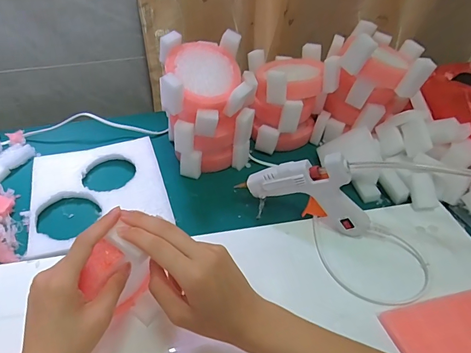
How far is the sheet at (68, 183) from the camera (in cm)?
50.5
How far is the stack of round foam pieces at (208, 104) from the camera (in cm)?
51.2
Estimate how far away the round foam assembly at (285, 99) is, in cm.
56.7
